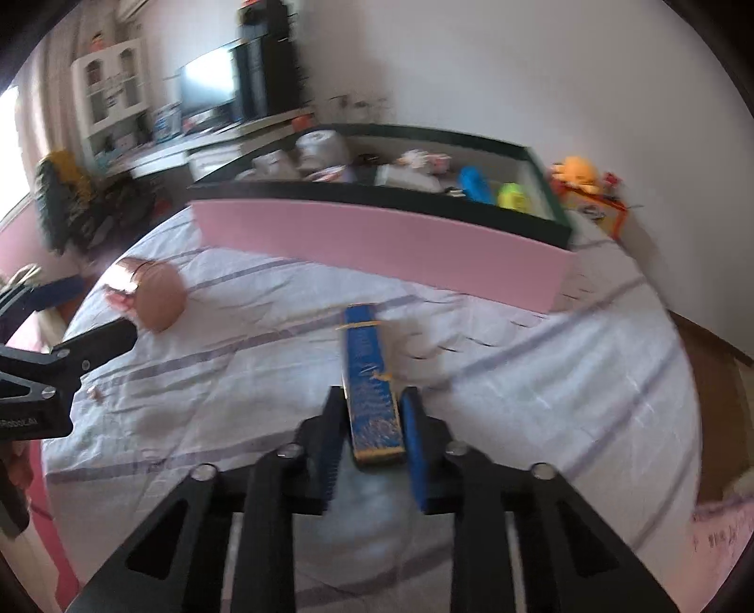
- Tell me the distance from the viewpoint to the blue carton at [370, 391].
- ~11.0 centimeters
- Tell me the width of the blue carton at [370, 391] in the real world.
- ~1.9 centimeters
